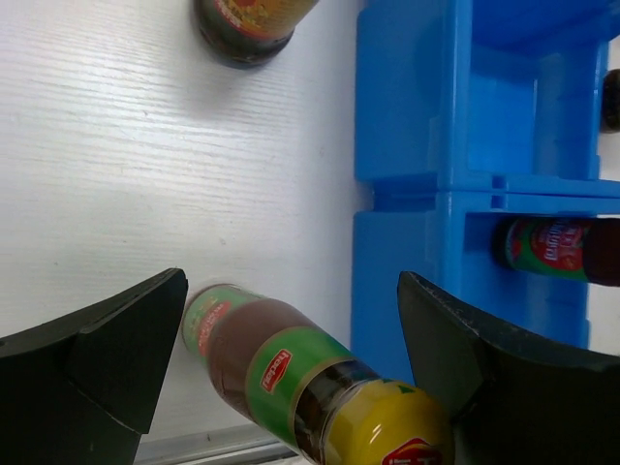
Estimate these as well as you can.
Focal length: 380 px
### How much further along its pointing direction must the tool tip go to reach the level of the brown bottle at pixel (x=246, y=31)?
Approximately 139 mm.

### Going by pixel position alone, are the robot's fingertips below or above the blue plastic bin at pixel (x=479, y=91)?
The robot's fingertips appear below the blue plastic bin at pixel (x=479, y=91) in the image.

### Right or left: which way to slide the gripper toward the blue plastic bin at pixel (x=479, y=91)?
I'd say right.

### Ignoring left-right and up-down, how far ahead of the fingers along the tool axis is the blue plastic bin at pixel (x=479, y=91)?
Still 238 mm.

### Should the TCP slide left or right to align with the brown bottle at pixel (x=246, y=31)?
I'd say left.

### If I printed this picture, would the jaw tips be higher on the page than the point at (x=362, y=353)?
Yes.

